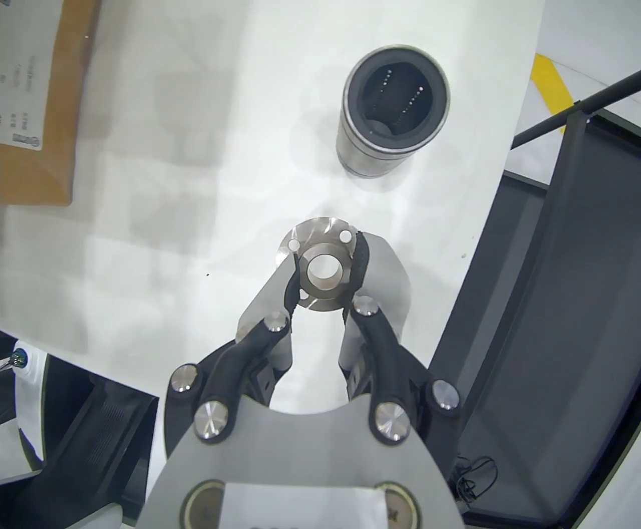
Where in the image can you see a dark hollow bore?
(393,133)

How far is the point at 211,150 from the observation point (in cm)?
19.0

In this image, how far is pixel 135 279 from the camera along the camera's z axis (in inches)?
8.39

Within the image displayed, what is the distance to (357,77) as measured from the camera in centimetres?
11.1

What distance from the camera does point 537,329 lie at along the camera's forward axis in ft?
1.247

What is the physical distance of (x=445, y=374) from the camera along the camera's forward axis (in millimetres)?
761

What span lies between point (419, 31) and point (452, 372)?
899mm

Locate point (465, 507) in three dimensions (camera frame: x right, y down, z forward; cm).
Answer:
(29.9, 47.1, 39.9)

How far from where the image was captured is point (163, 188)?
0.651ft

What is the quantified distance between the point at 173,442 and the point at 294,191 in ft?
0.540

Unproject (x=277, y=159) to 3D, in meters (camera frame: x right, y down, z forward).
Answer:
(-0.025, -0.077, 0.187)

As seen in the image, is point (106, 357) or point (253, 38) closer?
point (253, 38)

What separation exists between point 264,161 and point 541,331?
520mm

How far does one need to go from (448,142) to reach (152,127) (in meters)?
0.235

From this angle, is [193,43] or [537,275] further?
[537,275]

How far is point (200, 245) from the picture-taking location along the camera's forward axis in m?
0.203

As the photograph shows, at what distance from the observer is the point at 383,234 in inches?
7.36

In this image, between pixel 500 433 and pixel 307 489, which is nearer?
pixel 307 489
